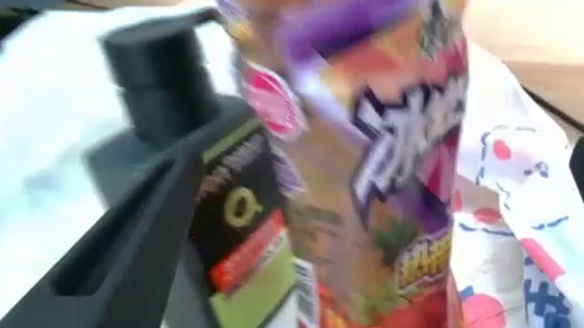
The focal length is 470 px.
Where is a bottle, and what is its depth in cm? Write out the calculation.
Pixel: (233, 282)
Edges: (118, 30), (264, 326)
Size in pixels = √((264 − 118)² + (326 − 30)²) = 330 px
Real size ≈ 13.5 cm
Depth = focal length × real size ÷ size in pixels = 470 × 13.5 ÷ 330 = 19.2 cm
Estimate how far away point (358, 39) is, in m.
0.095
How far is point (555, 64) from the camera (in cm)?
42.8
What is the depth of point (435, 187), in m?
0.131
